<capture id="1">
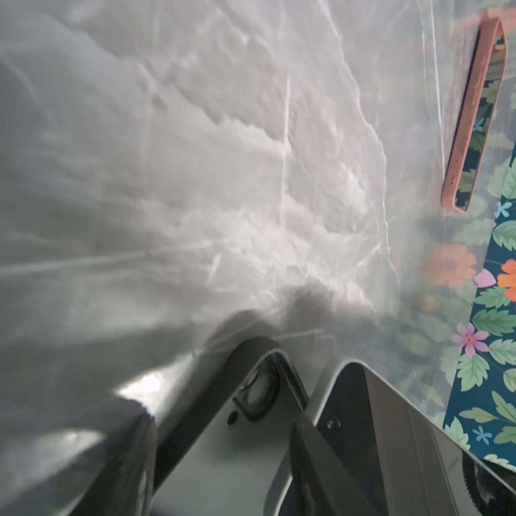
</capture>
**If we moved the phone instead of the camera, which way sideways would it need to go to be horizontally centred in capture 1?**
Left

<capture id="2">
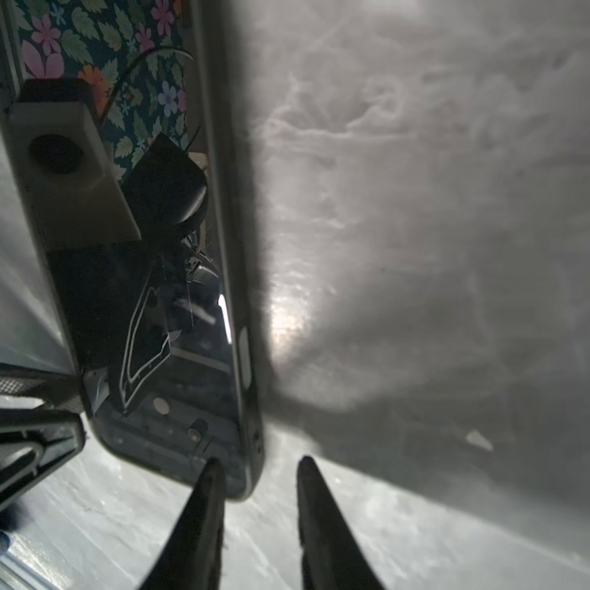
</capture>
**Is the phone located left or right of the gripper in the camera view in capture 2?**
Left

